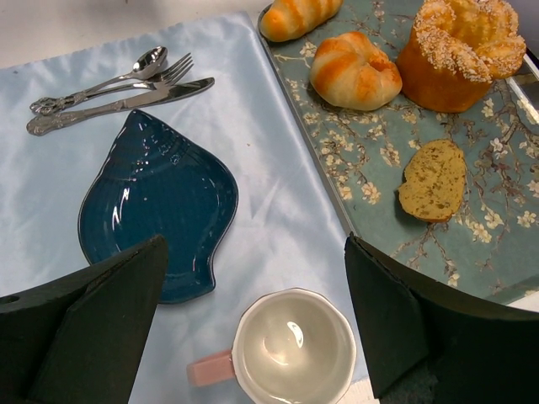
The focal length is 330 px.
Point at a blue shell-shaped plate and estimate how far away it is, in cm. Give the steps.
Pixel: (156, 203)
Opposite edges: (96, 176), (218, 243)
Size in the image = sqrt((218 - 96)^2 + (243 - 176)^2) = 139 px
Real size: about 14.7 cm
Distance = focal length * real size / size in the image = 330 * 14.7 / 139 = 34.9 cm
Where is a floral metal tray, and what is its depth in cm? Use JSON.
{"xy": [370, 161], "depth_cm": 38.5}
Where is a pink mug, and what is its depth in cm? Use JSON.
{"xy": [295, 345], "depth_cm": 31.3}
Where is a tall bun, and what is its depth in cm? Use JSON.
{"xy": [459, 55], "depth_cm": 33.9}
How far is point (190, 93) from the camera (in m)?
0.41
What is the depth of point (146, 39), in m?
0.43
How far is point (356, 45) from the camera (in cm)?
39.4
